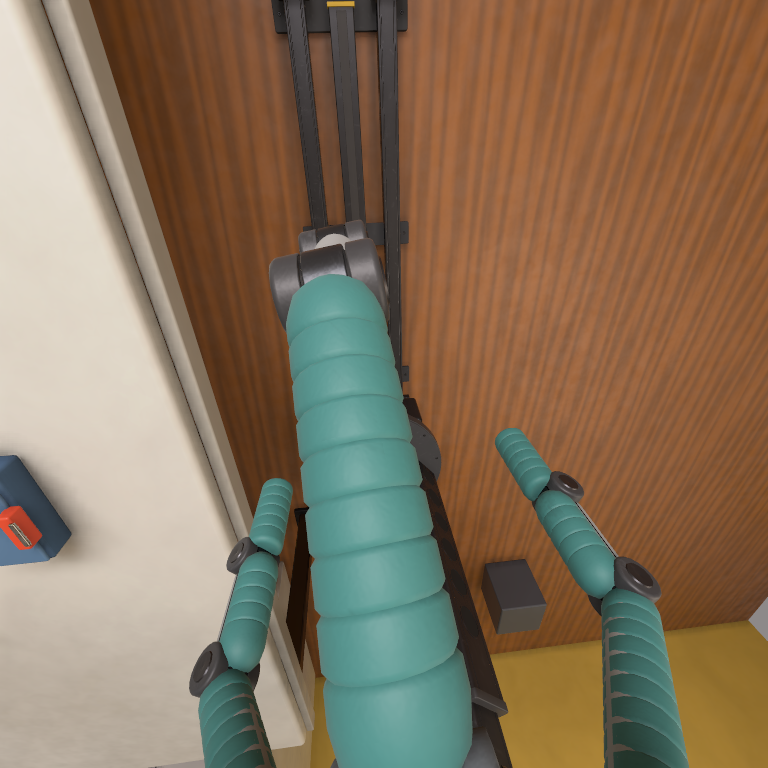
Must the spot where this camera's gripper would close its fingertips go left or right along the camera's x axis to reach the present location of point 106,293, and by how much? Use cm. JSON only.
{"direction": "left", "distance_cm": 27.7}

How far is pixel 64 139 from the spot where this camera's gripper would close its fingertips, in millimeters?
367

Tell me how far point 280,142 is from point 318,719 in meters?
2.85

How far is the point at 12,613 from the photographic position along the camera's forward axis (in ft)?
1.95

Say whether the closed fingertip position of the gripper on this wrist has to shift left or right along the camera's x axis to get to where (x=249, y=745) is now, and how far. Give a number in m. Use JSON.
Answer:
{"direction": "left", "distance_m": 0.033}

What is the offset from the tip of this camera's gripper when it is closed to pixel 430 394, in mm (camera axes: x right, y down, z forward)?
(174, 28, 1171)

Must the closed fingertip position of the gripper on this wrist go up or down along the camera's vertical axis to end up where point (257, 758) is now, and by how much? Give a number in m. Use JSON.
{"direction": "down", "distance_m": 0.084}

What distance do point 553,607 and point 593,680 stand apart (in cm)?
57.4

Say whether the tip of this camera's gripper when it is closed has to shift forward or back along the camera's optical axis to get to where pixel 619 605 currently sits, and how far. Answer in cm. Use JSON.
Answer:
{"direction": "back", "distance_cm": 6.4}

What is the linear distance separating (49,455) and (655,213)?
1525mm

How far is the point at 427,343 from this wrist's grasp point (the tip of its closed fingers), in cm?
108.9

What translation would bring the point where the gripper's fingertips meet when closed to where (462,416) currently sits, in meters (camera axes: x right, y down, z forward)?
(0.306, 0.115, 1.236)

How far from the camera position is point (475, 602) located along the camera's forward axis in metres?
2.07

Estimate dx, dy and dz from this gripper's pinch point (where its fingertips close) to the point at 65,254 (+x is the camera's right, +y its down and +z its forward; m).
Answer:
(-0.301, -0.134, 0.171)

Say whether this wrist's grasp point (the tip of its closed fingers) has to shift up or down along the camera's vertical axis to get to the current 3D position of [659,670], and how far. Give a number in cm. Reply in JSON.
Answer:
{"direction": "down", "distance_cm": 6.2}

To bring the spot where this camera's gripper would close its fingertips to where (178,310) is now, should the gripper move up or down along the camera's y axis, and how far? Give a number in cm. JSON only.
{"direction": "up", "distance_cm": 9.7}

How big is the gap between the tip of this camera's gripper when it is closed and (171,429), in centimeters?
38.4

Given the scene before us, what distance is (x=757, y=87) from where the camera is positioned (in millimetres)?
970

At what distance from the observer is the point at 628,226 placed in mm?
1116

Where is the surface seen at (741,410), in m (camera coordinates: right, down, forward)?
(1.508, 0.112, 1.539)
